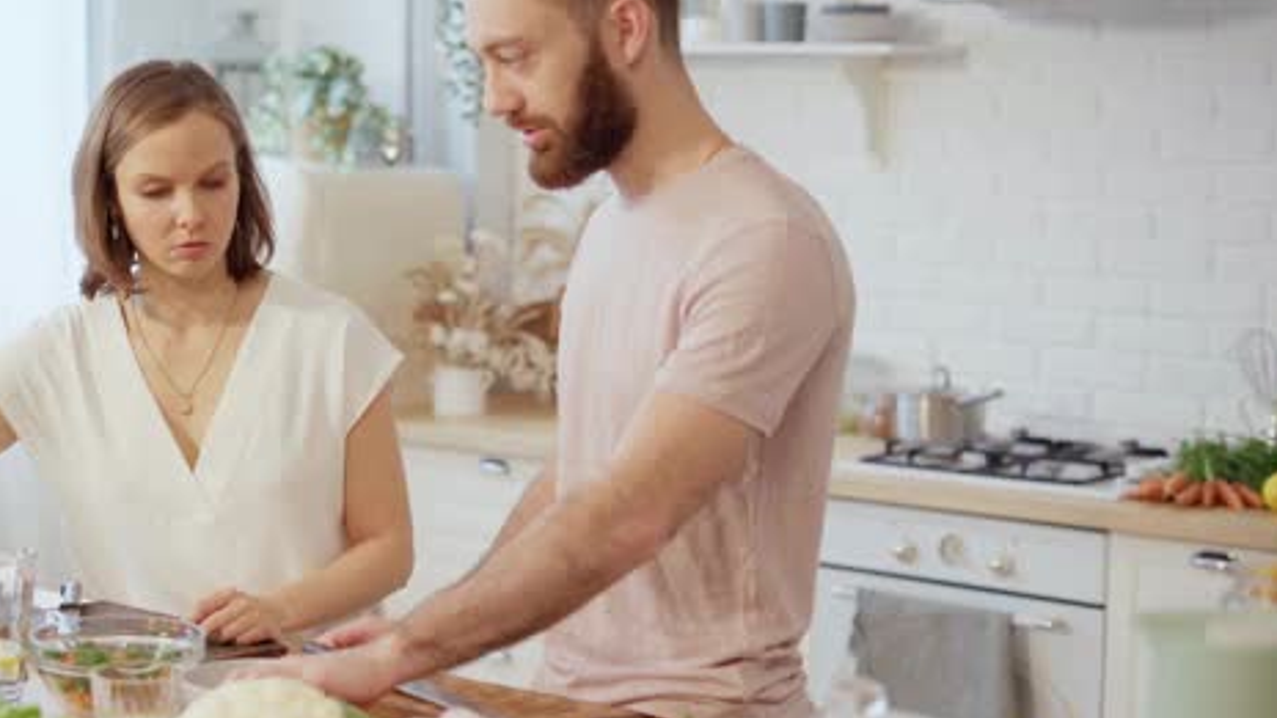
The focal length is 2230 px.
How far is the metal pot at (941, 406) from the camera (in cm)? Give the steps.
Endpoints: (892, 395), (1004, 395)
True size ≈ 21.6 cm
Size in pixels = 1004 − 892 = 112 px
Depth = focal length × true size ÷ size in pixels = 2230 × 21.6 ÷ 112 = 430.1 cm
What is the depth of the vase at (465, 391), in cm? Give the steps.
Endpoints: (429, 379), (494, 379)
True size ≈ 13.8 cm
Size in pixels = 494 − 429 = 65 px
Depth = focal length × true size ÷ size in pixels = 2230 × 13.8 ÷ 65 = 473.4 cm
